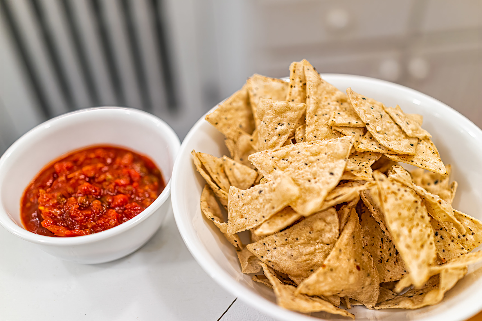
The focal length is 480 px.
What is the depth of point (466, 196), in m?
0.333
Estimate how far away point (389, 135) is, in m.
0.326
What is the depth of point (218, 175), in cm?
33.9
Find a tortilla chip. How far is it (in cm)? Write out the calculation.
Pixel: (408, 226)
Opposite edges: (376, 171), (426, 280)
Span in the image = √((426 - 376)² + (280 - 171)²) = 120 px
Physical span ≈ 6.8 cm
Distance from the camera = focal length · physical span / span in the image = 480 · 6.8 / 120 = 27.2 cm
